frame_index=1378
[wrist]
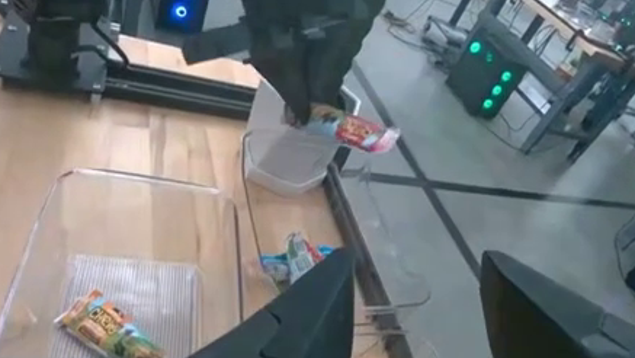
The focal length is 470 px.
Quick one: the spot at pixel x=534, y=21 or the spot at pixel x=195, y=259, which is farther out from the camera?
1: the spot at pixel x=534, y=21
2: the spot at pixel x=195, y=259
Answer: 1
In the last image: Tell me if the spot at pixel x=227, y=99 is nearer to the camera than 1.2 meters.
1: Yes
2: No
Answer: 1
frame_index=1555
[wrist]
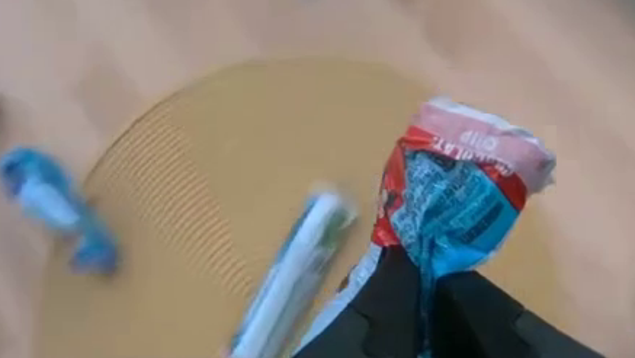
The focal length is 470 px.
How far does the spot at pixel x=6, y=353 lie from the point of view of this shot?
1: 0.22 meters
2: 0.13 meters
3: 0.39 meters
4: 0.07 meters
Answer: 3
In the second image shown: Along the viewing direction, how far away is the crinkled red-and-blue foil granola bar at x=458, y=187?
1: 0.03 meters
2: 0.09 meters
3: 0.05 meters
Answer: 2
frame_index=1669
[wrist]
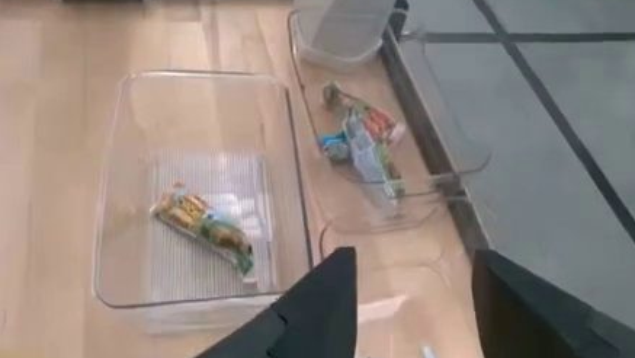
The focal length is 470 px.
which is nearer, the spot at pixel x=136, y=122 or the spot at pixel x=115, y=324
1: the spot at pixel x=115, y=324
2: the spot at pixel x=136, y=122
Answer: 1
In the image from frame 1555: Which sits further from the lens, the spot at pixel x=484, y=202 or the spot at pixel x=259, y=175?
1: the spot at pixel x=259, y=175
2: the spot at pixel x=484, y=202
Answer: 1
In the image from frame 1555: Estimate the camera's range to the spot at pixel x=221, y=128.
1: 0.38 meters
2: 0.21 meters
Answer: 1
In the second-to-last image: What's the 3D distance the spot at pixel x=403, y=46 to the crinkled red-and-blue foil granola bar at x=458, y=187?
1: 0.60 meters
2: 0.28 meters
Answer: 2
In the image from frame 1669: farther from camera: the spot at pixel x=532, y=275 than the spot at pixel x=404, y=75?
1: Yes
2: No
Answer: 2
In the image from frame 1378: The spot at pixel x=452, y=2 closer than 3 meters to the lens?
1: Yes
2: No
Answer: 2
